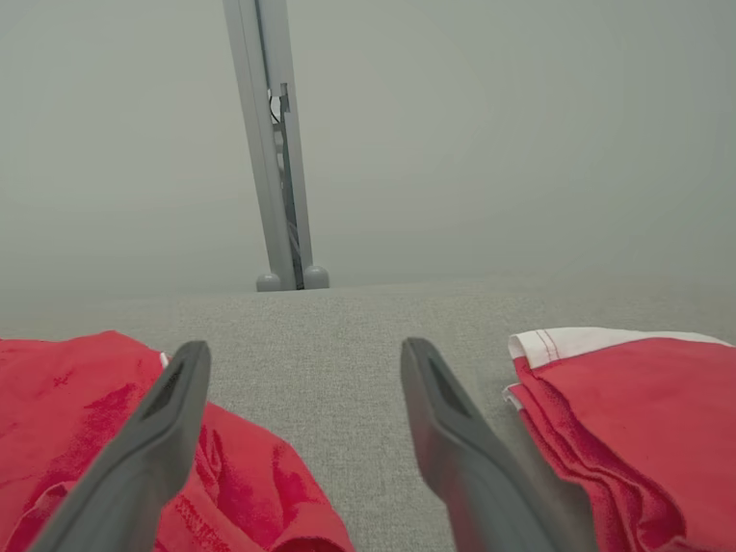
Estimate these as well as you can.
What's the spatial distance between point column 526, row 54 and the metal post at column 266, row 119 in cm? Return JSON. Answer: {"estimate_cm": 32.6}
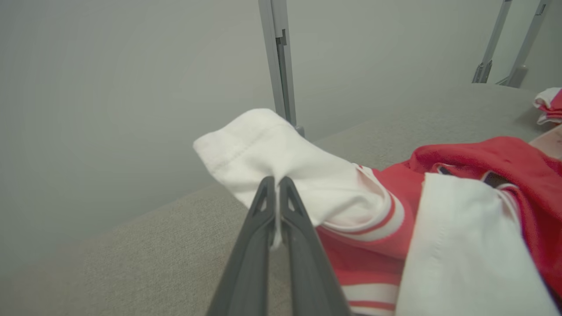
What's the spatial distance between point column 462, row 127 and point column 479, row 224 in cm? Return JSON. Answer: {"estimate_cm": 28.5}
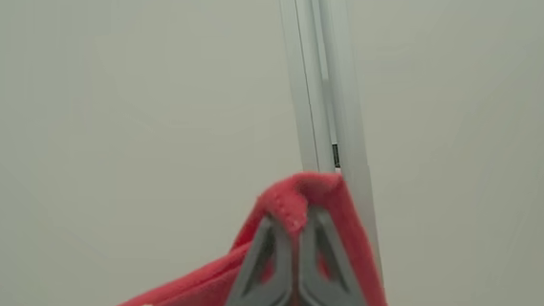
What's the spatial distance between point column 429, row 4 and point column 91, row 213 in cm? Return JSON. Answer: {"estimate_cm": 49.6}
